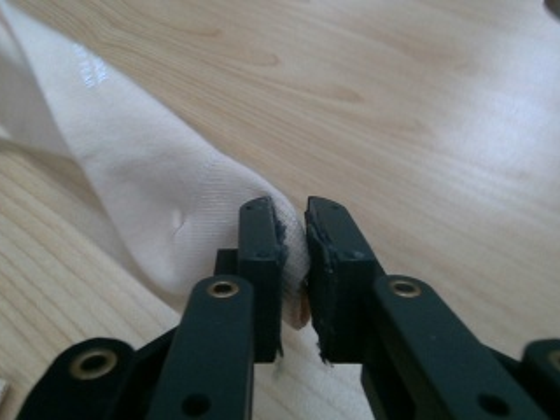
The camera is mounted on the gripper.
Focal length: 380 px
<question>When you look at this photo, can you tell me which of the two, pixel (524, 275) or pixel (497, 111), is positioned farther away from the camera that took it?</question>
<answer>Pixel (497, 111)</answer>
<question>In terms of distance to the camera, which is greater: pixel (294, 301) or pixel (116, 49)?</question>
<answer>Pixel (116, 49)</answer>
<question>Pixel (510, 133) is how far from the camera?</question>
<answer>19.0 cm</answer>
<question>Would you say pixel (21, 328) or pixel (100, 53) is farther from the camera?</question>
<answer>Pixel (100, 53)</answer>
